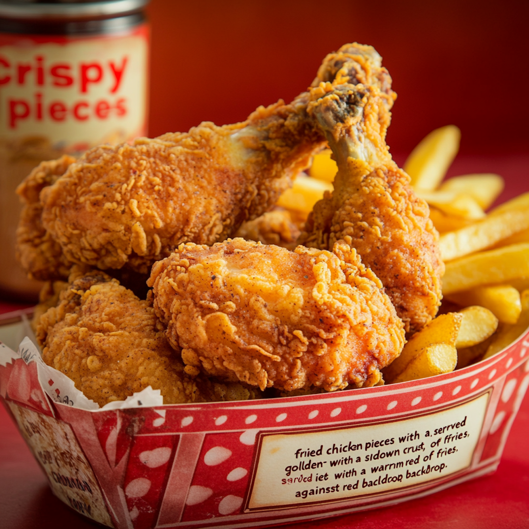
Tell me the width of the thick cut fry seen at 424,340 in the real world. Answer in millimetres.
The physical width of the thick cut fry seen at 424,340 comes out to 16 mm.
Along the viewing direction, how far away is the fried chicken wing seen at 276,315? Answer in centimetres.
In camera coordinates, the fried chicken wing seen at 276,315 has a depth of 34.3 cm.
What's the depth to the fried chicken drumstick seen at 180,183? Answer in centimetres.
Along the camera's viewing axis, the fried chicken drumstick seen at 180,183 is 38.4 cm out.
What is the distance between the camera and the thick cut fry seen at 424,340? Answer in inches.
The thick cut fry seen at 424,340 has a depth from the camera of 15.0 in.
